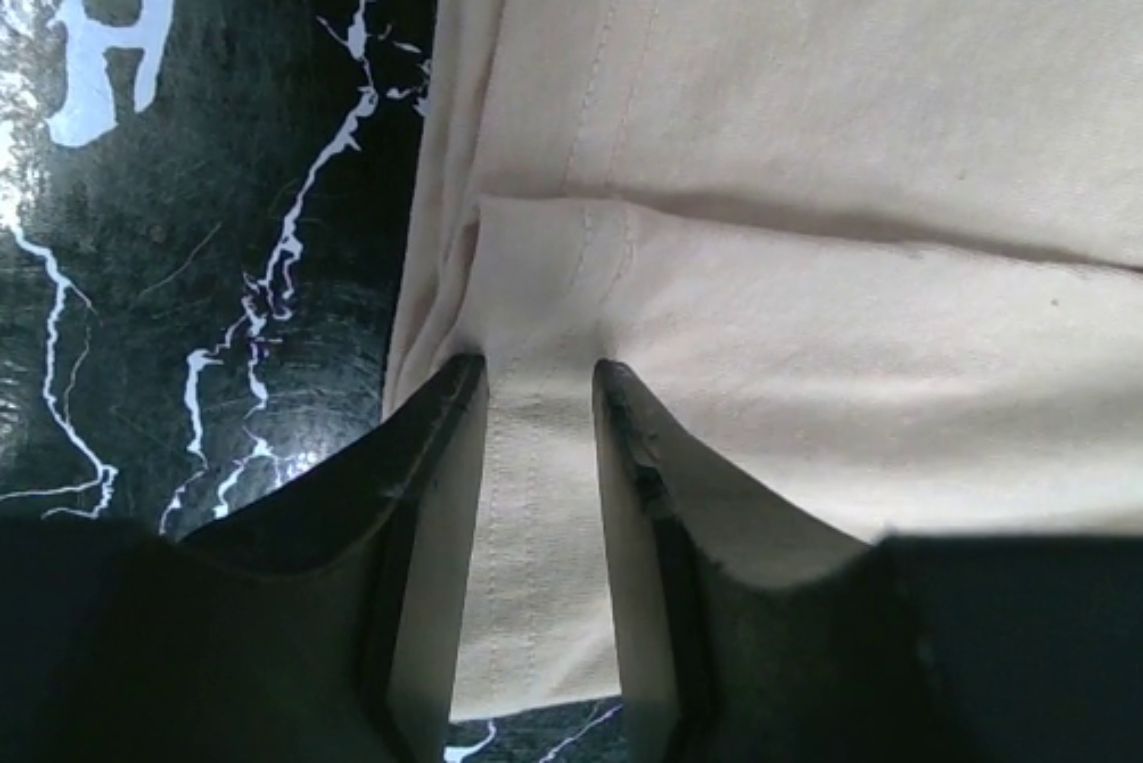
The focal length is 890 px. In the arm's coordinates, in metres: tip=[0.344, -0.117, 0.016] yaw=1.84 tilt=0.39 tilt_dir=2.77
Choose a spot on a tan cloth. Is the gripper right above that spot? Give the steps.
Tan cloth: pixel (850, 67)
Where the gripper would land: (523, 362)
Gap right in the image ≈ 0.055 m
Gap up in the image ≈ 0.048 m
Image right, in the arm's axes = (cos(yaw), sin(yaw)) = (cos(1.84), sin(1.84)) = (-0.266, 0.964)
Image up, in the arm's axes = (-sin(yaw), cos(yaw)) = (-0.964, -0.266)
Move = gap right × image right + gap up × image up = 0.055 × (-0.266, 0.964) + 0.048 × (-0.964, -0.266) = (-0.061, 0.040) m
New position = tip + move = (0.344, -0.117) + (-0.061, 0.040) = (0.283, -0.077) m
Distance to move = √((-0.061)² + 0.040²) = 0.073 m
Lined up (within 0.02 m)? 0.073 ≥ 0.02, so no
